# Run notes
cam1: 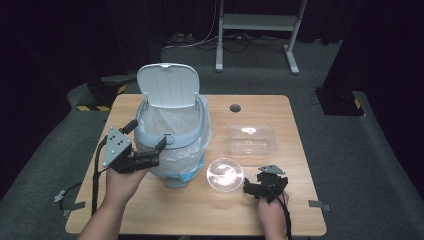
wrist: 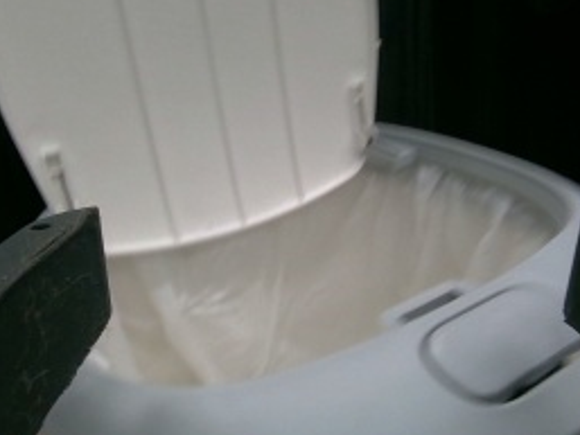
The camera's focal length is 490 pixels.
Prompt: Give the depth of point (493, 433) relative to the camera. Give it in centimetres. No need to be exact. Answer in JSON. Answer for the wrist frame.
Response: {"result_cm": 9}

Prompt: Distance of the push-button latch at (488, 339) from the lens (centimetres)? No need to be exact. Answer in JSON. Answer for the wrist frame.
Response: {"result_cm": 11}

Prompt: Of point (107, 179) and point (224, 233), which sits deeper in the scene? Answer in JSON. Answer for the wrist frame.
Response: {"result": "point (224, 233)"}

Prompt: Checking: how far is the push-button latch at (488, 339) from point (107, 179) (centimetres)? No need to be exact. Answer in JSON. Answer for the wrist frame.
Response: {"result_cm": 15}

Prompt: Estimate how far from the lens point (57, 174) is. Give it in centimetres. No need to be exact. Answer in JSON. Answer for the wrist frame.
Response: {"result_cm": 19}

